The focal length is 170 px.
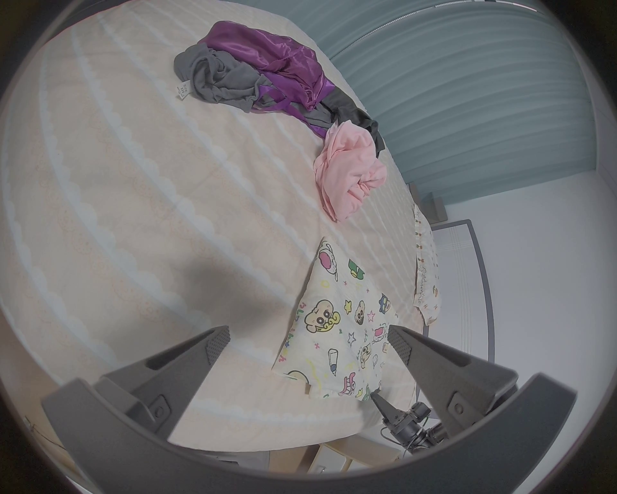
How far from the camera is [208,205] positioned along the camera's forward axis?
161 millimetres

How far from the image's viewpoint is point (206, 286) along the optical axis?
5.74 inches

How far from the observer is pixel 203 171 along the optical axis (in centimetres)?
16.0

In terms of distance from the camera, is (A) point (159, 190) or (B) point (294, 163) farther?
(B) point (294, 163)

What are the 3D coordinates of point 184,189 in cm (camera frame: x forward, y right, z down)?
(14.4, -12.7, -5.9)

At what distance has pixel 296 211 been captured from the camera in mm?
251

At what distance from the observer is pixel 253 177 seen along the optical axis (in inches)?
8.14

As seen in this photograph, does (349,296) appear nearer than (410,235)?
Yes

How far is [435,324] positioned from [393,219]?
0.81 m

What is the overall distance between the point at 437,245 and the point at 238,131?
1.52 m

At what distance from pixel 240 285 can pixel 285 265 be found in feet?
0.23

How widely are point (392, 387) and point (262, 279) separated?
0.62m

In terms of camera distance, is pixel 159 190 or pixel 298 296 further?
pixel 298 296

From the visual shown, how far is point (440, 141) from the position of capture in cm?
97.6

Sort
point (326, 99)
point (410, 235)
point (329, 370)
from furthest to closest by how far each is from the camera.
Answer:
1. point (410, 235)
2. point (326, 99)
3. point (329, 370)

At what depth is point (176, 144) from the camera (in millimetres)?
138

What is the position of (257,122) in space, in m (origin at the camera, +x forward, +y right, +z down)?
(0.226, -0.081, -0.203)

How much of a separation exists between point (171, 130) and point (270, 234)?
0.18 m

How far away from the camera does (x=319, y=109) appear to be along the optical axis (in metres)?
0.32

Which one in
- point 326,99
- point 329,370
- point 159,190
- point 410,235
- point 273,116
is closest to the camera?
point 159,190

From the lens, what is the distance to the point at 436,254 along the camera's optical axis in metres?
1.06

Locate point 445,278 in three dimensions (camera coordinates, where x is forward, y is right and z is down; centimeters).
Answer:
(97.1, 98.7, 22.6)

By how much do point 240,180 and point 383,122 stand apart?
1427 millimetres
